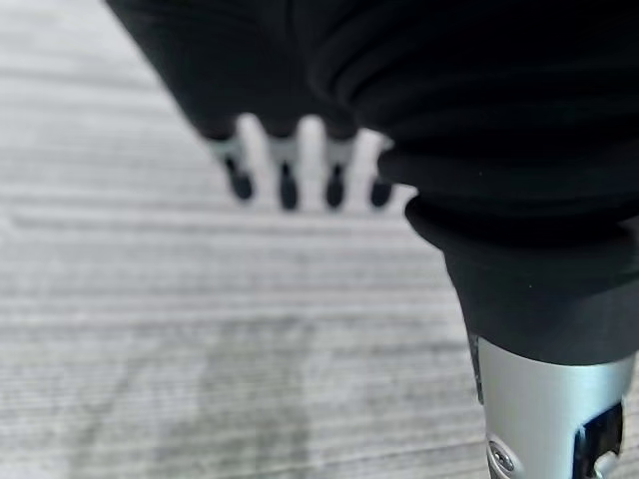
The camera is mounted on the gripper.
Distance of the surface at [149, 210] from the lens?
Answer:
About 337 mm from the camera.
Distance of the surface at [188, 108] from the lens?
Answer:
About 98 mm from the camera.
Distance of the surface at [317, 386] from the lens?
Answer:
About 250 mm from the camera.
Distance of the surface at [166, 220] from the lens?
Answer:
About 331 mm from the camera.
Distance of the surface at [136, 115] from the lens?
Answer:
About 441 mm from the camera.
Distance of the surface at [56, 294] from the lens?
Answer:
About 262 mm from the camera.
